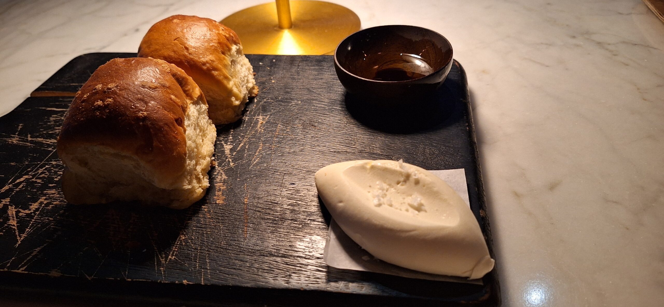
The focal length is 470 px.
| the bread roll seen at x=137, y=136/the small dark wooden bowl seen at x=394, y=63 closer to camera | the bread roll |
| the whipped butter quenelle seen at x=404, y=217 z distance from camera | 20.6cm |
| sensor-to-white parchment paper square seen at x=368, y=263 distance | 21.1cm |
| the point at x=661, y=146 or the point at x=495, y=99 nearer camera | the point at x=661, y=146 |
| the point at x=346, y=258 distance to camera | 21.5cm |
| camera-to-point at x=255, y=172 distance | 26.6cm |
